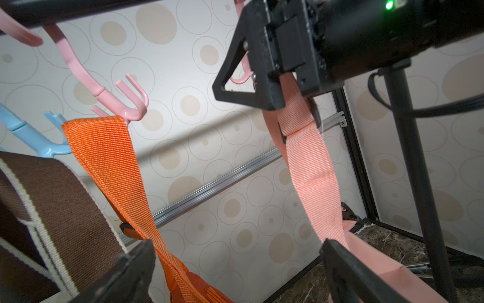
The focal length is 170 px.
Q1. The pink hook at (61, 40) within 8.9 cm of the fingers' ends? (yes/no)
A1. No

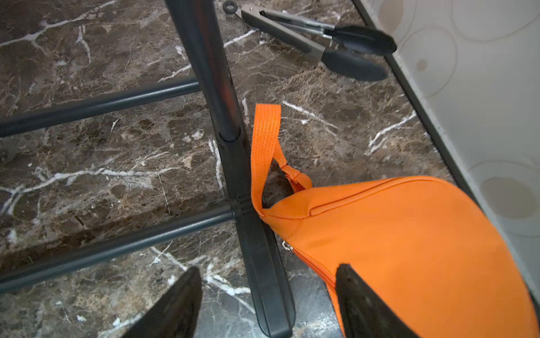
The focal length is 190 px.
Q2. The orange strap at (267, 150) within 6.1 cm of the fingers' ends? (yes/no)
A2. No

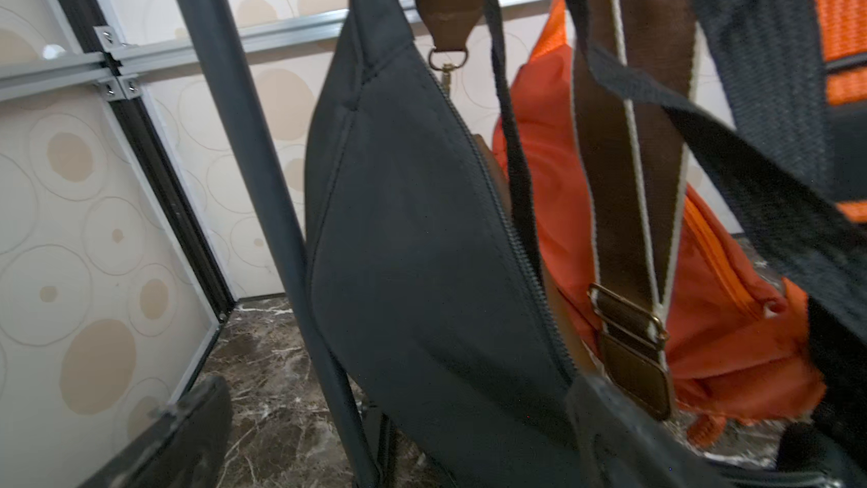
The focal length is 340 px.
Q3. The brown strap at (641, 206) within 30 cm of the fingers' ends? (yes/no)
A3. Yes

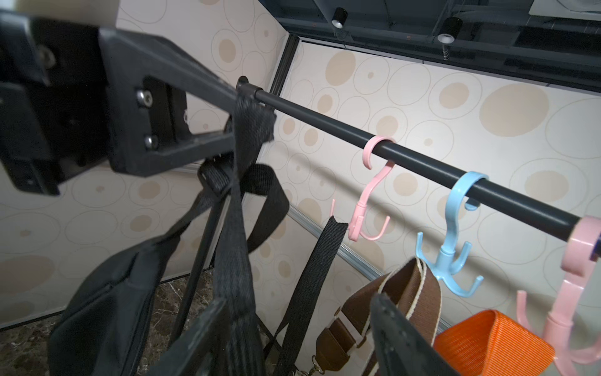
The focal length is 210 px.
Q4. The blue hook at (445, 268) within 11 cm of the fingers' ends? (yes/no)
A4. No

